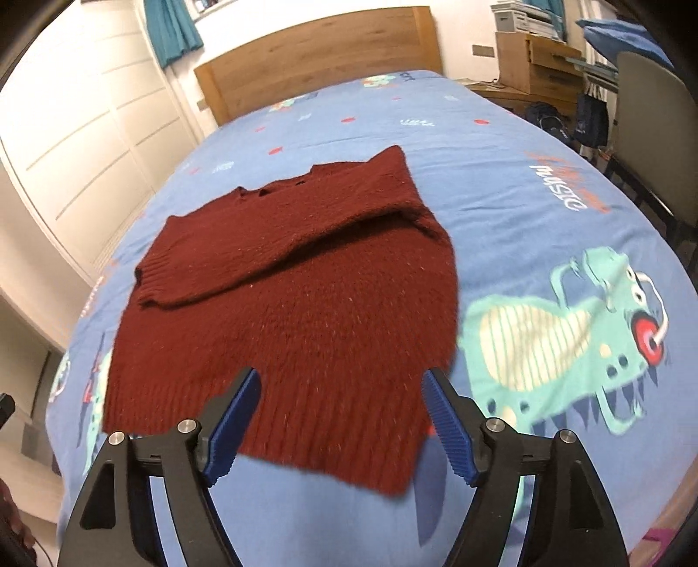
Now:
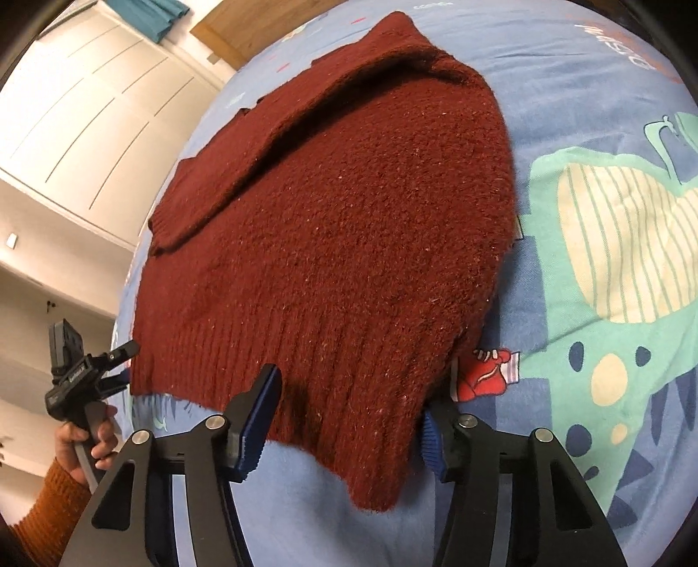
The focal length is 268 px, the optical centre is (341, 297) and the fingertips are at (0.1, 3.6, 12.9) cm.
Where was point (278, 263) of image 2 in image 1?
[301, 351]
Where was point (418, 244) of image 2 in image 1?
[403, 352]
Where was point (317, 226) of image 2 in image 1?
[334, 331]
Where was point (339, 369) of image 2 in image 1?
[354, 421]
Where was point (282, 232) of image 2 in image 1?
[302, 328]
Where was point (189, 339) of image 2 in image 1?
[199, 394]
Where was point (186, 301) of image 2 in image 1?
[193, 361]
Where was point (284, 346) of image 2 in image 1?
[309, 406]
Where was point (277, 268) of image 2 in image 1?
[300, 354]
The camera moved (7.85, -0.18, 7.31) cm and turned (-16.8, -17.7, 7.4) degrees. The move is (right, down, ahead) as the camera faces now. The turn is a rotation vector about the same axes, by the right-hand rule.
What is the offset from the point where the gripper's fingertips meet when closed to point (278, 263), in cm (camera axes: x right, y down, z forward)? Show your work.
In image 1: (301, 351)
Lens distortion: small
With the camera's turn undone = (301, 351) rotated by (16.8, 17.7, -7.4) degrees = (387, 271)
Parallax in x = 387 - 278 = 109 px
Pixels from centre = 387 - 341 = 46 px
Depth = (focal length × move right - pixels from centre × move ahead) / parallax = (268 × 7.85 - 46 × 7.31) / 109 = (2103.8 - 336.26) / 109 = 1767.54 / 109 = 16.2 cm
Right of the camera = (x - centre x) × depth / focal length = (278 - 341) × 16.2 / 268 = -3.8 cm
Down from the camera = (y - centre y) × depth / focal length = (263 - 297) × 16.2 / 268 = -2.1 cm
From the fingertips = (right, down, depth) - fingertips = (-3.8, -2.1, 16.2) - (0.1, 3.6, 12.9) = (-3.9, -5.7, 3.3) cm
Between the fingers? no
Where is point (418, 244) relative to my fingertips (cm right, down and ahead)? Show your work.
In image 1: (403, 352)
Lens distortion: small
With the camera's turn undone = (403, 352) rotated by (16.8, 17.7, -7.4) degrees = (501, 259)
Parallax in x = 501 - 418 = 83 px
Pixels from centre = 501 - 341 = 160 px
Depth = (focal length × move right - pixels from centre × move ahead) / parallax = (268 × 7.85 - 160 × 7.31) / 83 = (2103.8 - 1169.6) / 83 = 934.2 / 83 = 11.3 cm
Right of the camera = (x - centre x) × depth / focal length = (418 - 341) × 11.3 / 268 = 3.2 cm
Down from the camera = (y - centre y) × depth / focal length = (244 - 297) × 11.3 / 268 = -2.2 cm
From the fingertips = (right, down, depth) - fingertips = (3.2, -2.2, 11.3) - (0.1, 3.6, 12.9) = (3.1, -5.8, -1.6) cm
Between the fingers? no
